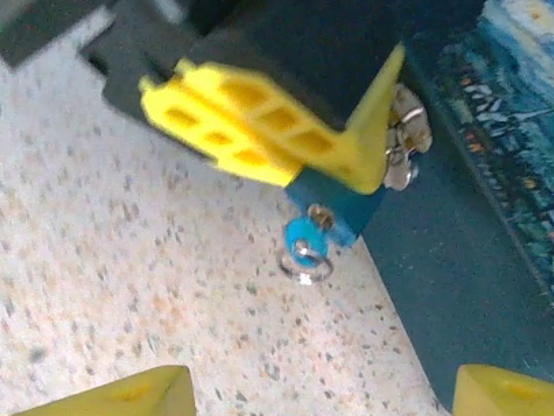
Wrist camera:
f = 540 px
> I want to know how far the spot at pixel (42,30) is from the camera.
12.4 cm
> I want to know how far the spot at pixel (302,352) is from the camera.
19.1 cm
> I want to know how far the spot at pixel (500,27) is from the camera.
17.4 cm
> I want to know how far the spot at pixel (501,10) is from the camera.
18.0 cm
